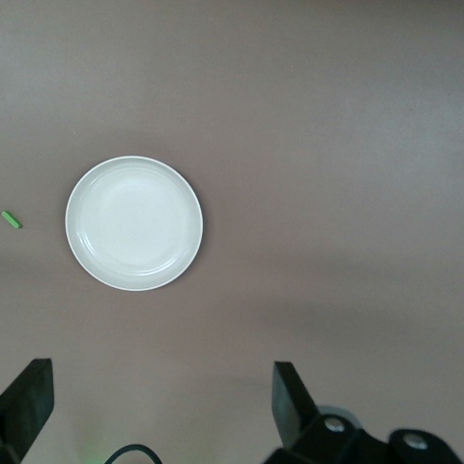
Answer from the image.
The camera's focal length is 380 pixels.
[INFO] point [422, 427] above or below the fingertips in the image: below
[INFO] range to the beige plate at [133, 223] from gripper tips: 415mm
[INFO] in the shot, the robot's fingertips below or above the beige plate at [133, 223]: below
